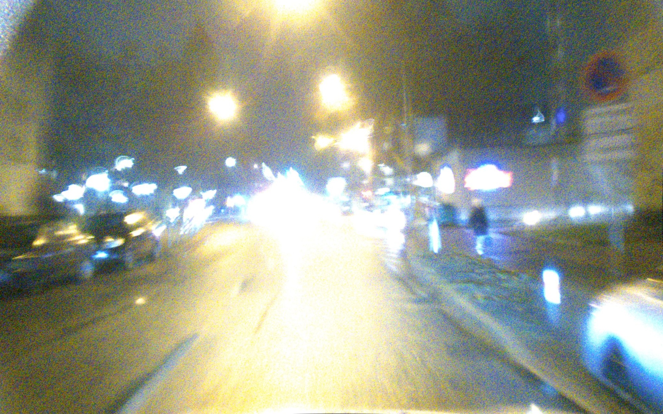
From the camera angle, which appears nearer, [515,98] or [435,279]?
[515,98]

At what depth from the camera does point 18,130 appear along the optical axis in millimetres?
38631

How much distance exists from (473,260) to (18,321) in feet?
32.0

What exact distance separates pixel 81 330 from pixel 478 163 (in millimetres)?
29072

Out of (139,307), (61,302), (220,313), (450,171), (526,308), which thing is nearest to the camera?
(526,308)

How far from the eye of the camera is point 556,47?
6571 mm

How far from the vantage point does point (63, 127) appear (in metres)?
53.9

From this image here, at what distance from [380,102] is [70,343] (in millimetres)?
36304

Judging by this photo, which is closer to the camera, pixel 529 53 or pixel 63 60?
pixel 529 53

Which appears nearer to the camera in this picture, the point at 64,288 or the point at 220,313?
the point at 220,313

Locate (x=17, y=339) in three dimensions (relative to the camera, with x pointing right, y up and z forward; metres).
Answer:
(-3.64, -1.47, 6.35)

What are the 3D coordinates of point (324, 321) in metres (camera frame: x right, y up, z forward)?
(-0.17, -1.48, 7.31)

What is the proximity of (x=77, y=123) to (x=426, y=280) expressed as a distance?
47.5 m

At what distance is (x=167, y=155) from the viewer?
54.9m

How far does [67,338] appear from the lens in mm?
6351

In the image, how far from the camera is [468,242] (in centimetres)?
1612

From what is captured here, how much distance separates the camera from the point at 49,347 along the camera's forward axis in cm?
604

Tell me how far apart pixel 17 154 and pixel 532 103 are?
1572 inches

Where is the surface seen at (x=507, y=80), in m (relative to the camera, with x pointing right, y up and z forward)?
(2.05, 1.42, 6.74)

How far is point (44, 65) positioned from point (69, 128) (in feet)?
143

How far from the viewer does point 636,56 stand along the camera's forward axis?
621cm

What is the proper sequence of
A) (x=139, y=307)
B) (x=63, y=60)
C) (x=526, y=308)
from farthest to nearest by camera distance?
(x=63, y=60) → (x=139, y=307) → (x=526, y=308)

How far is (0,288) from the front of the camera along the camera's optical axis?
31.5 feet
